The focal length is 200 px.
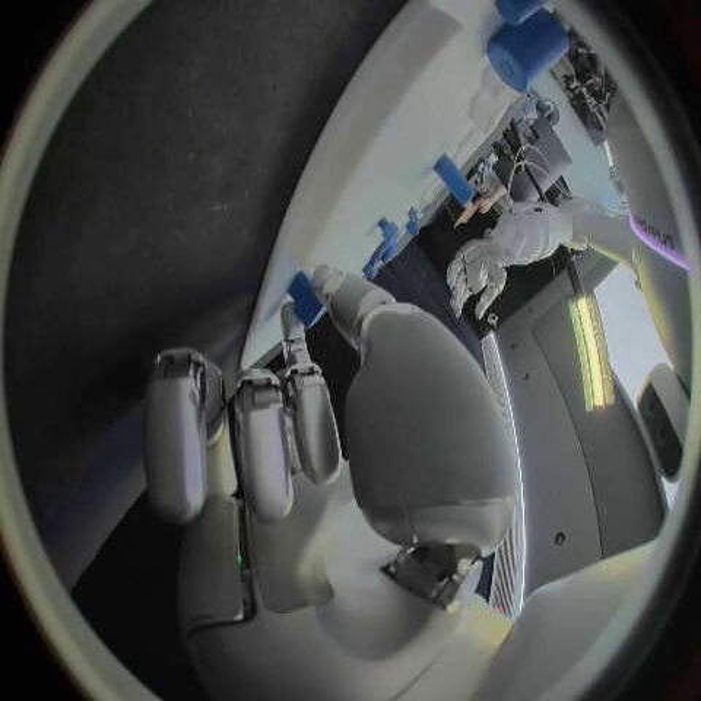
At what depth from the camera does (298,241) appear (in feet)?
0.28

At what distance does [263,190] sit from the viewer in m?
0.06

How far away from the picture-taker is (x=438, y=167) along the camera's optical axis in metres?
0.12

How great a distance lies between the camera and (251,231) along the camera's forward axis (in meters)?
0.07

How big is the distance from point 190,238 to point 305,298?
0.07 meters

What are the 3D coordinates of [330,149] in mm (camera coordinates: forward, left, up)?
(59, 5, 60)

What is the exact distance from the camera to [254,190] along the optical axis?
58 mm

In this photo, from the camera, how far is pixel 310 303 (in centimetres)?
11.8

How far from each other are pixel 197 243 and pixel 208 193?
1.5cm

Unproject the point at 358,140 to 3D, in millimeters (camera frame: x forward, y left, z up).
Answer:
(55, -5, 59)

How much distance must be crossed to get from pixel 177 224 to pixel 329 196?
55mm

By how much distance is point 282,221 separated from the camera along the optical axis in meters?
0.08

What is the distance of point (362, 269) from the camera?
29.1cm

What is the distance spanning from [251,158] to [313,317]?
80 millimetres

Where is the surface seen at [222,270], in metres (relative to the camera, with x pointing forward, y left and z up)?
(0.074, 0.053, 0.027)

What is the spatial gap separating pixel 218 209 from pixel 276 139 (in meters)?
0.03

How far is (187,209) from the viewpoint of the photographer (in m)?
0.04
